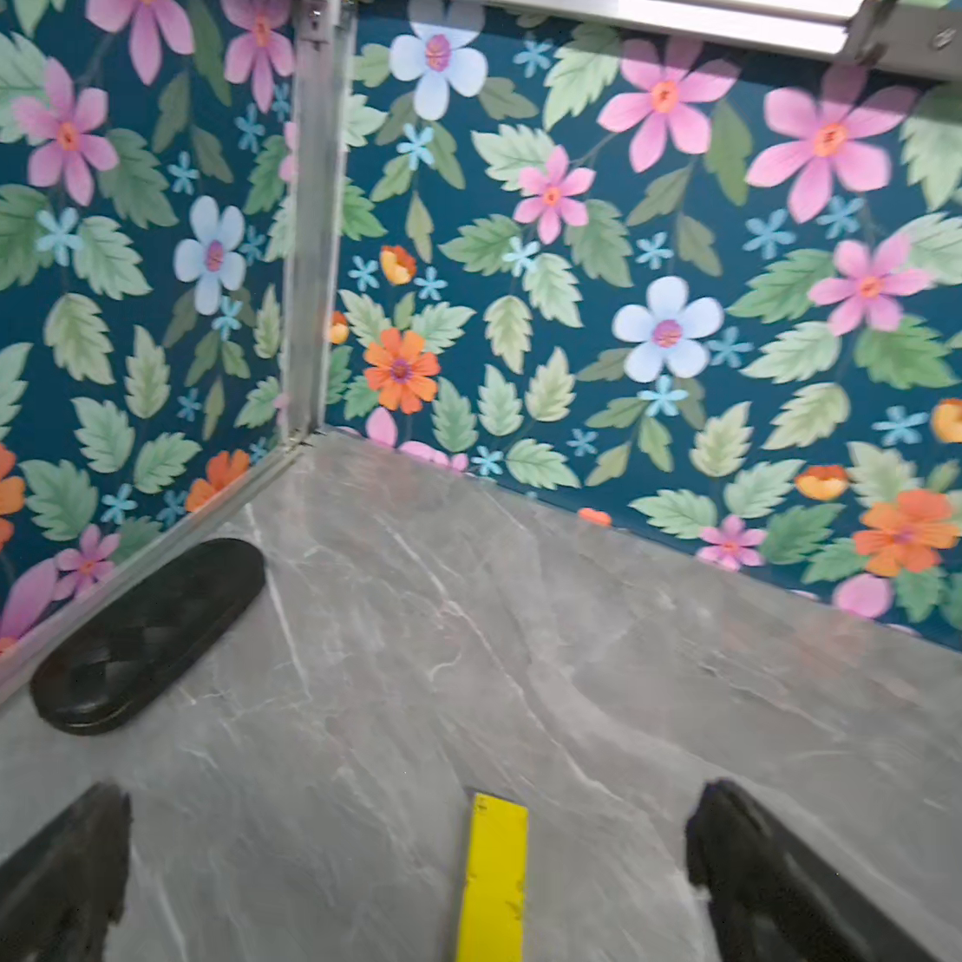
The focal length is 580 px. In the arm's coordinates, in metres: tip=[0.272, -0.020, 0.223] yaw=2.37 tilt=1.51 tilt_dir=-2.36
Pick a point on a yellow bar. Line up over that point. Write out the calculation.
Yellow bar: pixel (488, 893)
Where the gripper would land: below the picture
Offset right in the picture ≈ 0.069 m
Offset up in the picture ≈ 0.090 m
Picture right, in the arm's axes = (cos(yaw), sin(yaw)) = (cos(2.37), sin(2.37)) = (-0.717, 0.697)
Picture up, in the arm's axes = (-sin(yaw), cos(yaw)) = (-0.697, -0.717)
Move = offset right · picture right + offset up · picture up = 0.069 · (-0.717, 0.697) + 0.090 · (-0.697, -0.717) = (-0.112, -0.016) m
New position = tip + move = (0.272, -0.020) + (-0.112, -0.016) = (0.160, -0.036) m
Length of the move = √((-0.112)² + (-0.016)²) = 0.113 m
Lined up before the move (within 0.02 m)? 0.113 ≥ 0.02, so no
